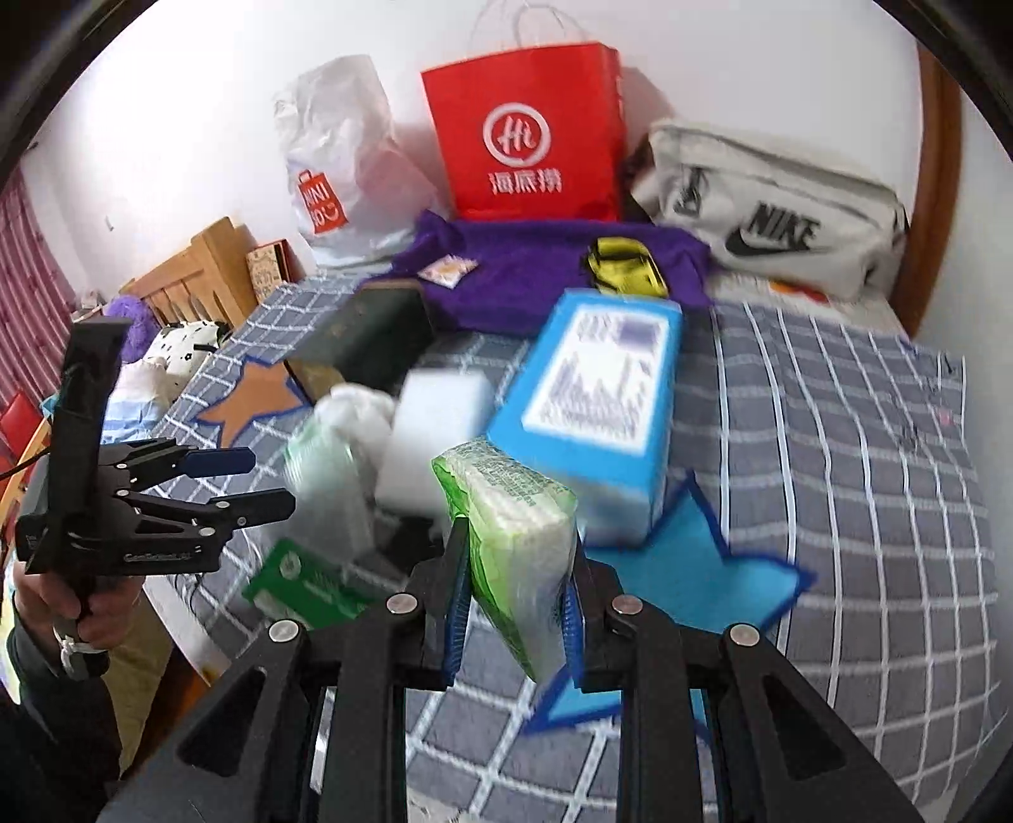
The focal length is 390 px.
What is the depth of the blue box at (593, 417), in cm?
20.6
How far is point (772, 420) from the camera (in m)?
0.231
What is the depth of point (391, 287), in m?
0.325
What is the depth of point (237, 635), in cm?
18.6
